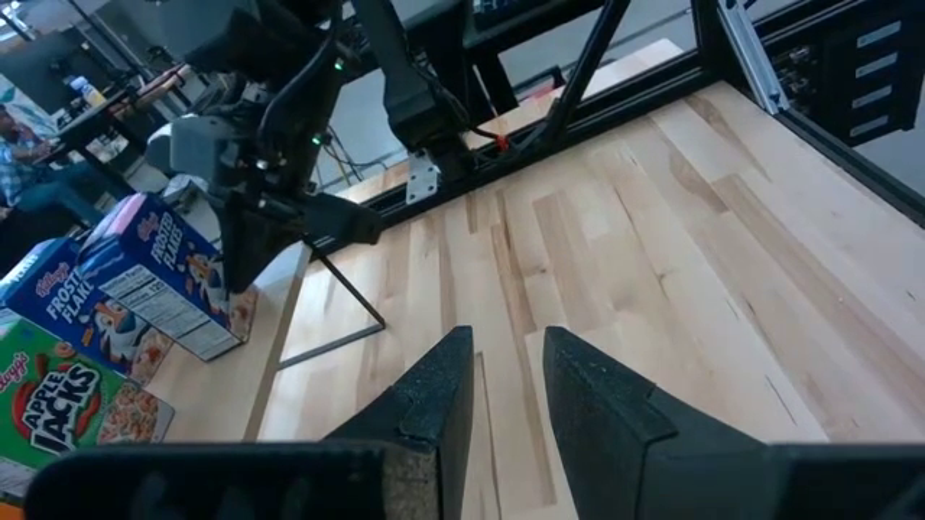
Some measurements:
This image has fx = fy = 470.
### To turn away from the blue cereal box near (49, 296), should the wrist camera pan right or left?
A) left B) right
B

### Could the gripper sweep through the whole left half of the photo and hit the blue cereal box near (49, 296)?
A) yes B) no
A

